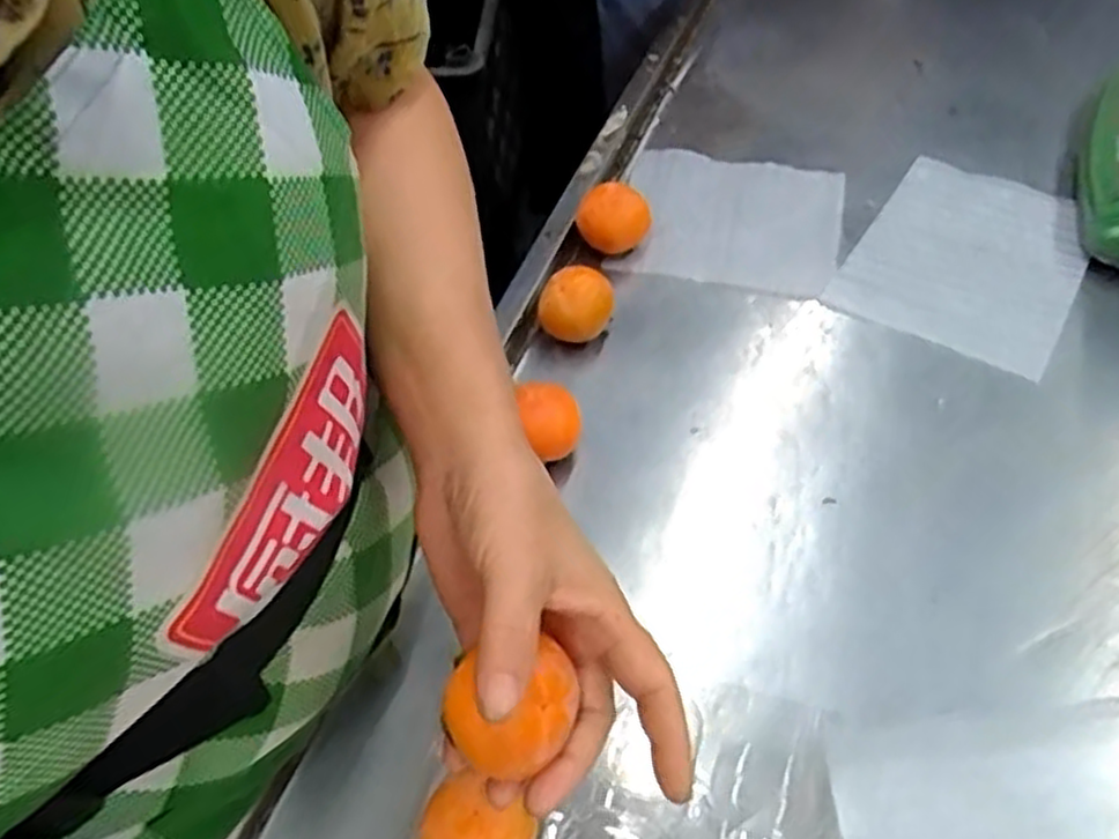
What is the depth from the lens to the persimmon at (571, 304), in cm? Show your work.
Edges: (579, 264), (578, 344)
Real size across the line of sight: about 5.7 cm
Size in pixels = sqrt((579 - 578)^2 + (344 - 264)^2) = 80 px
Focal length: about 840 px
Depth = focal length * real size / size in pixels = 840 * 5.7 / 80 = 59.9 cm
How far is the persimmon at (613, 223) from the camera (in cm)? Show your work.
Edges: (575, 218), (651, 218)
Real size across the line of sight: about 5.9 cm
Size in pixels = 651 - 575 = 76 px
Depth = focal length * real size / size in pixels = 840 * 5.9 / 76 = 65.2 cm
